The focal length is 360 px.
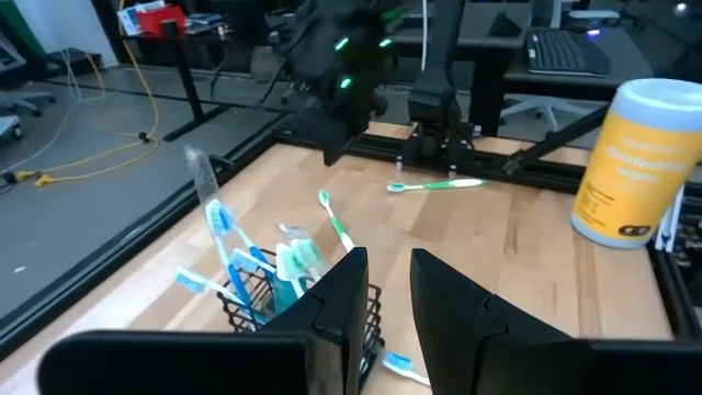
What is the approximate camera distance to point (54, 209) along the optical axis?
2168 mm

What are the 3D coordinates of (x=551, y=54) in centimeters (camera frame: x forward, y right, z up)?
(102.0, 57.1, 42.6)

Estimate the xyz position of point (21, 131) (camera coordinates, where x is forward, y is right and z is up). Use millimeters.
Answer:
(3135, -2973, 624)

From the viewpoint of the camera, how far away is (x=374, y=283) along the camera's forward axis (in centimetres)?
49.0

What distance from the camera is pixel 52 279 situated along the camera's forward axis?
66.70 inches

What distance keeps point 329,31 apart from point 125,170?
2684 mm

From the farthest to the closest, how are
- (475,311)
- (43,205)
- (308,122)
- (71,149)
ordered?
1. (71,149)
2. (43,205)
3. (308,122)
4. (475,311)

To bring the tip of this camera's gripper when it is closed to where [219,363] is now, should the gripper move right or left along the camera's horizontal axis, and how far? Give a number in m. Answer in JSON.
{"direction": "left", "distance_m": 0.024}

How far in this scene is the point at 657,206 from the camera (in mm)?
469

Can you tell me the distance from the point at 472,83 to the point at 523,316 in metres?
1.085

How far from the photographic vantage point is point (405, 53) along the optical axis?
1.042m

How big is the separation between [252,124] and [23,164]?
5.633 feet

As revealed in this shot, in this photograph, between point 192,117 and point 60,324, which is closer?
point 60,324

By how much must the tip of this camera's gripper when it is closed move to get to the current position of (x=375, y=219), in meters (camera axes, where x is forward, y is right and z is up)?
(0.491, 0.026, -0.013)

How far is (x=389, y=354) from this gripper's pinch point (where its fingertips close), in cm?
32.6

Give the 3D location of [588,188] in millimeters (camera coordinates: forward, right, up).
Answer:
(518, 344, 19)

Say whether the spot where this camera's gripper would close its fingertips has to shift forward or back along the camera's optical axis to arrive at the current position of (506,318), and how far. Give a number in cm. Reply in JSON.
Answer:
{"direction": "back", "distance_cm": 4.6}

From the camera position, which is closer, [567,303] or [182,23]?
[567,303]

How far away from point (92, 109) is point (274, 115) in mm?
1933

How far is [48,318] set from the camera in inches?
17.99

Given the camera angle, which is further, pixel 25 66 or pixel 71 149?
pixel 25 66

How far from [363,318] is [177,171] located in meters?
2.688

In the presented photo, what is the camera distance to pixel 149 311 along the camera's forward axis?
1.536 ft

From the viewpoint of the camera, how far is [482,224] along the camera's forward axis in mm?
577

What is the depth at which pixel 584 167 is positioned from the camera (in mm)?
660

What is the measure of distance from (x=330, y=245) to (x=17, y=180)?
3.011 m

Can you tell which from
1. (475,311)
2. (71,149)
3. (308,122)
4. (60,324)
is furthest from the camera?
(71,149)
